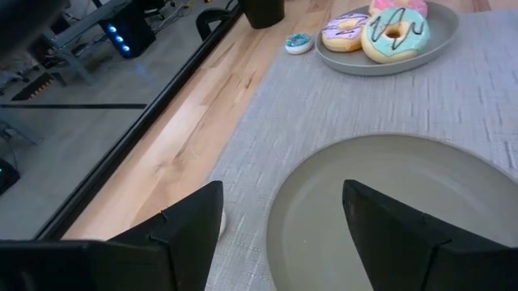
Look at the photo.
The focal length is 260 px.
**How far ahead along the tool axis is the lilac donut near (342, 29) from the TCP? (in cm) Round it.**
35 cm or so.

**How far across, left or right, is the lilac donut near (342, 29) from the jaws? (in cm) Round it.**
12 cm to the right or so.

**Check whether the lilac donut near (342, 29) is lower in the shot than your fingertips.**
No.

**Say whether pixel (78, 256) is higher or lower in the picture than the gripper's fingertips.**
In the picture, pixel (78, 256) appears lower than the gripper's fingertips.

